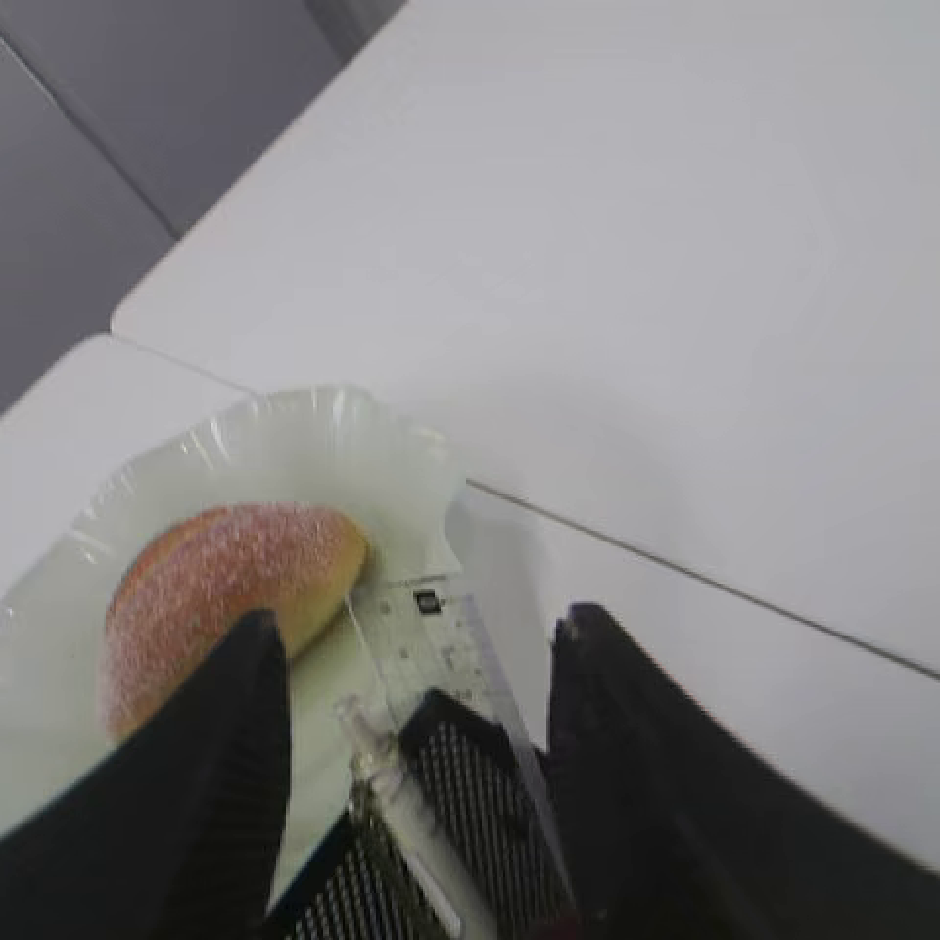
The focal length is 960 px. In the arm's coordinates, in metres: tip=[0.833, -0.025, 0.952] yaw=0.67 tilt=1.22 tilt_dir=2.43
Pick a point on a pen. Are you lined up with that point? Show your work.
Pen: pixel (390, 774)
Spot straight below the gripper: below the picture
Gap right in the picture ≈ -0.040 m
Gap up in the picture ≈ 0.016 m
Picture right, in the arm's axes = (cos(yaw), sin(yaw)) = (cos(0.67), sin(0.67)) = (0.784, 0.621)
Picture up, in the arm's axes = (-sin(yaw), cos(yaw)) = (-0.621, 0.784)
Move = gap right × picture right + gap up × picture up = -0.040 × (0.784, 0.621) + 0.016 × (-0.621, 0.784) = (-0.041, -0.012) m
New position = tip + move = (0.833, -0.025) + (-0.041, -0.012) = (0.792, -0.037) m
Distance to move = √((-0.041)² + (-0.012)²) = 0.043 m
Lined up (within 0.02 m)? 0.043 ≥ 0.02, so no
